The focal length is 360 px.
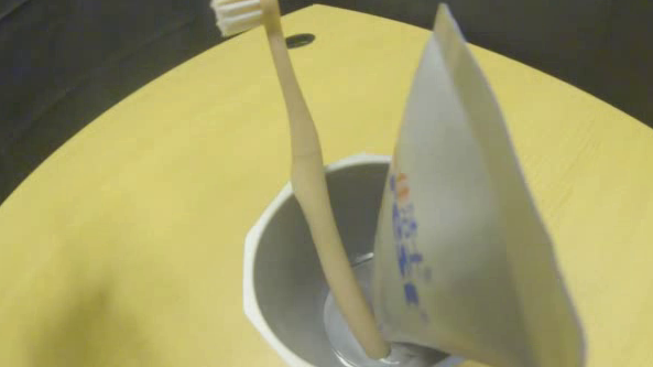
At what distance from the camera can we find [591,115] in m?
0.320

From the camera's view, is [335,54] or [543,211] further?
[335,54]

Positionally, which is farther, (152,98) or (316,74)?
(152,98)

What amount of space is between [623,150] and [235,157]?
0.404 metres

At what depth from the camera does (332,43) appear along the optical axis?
1.615ft

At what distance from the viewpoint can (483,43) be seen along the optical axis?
18.67 inches

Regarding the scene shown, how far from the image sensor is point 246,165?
33.5 cm

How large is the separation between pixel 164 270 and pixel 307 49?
1.266 ft

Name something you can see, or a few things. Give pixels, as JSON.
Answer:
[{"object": "toothpaste", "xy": [456, 239]}, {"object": "toothbrush", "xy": [296, 151]}]

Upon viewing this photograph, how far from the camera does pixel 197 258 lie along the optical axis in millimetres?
273

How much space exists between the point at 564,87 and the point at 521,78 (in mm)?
59

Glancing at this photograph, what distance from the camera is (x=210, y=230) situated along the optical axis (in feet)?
0.950

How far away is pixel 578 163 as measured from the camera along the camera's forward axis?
0.273m

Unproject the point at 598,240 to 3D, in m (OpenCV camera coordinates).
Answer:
(0.210, 0.046, 0.214)

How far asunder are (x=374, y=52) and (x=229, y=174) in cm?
27.5

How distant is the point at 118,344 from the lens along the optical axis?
23.1 centimetres

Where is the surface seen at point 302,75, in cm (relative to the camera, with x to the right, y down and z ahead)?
(-3.6, -15.6, 43.5)
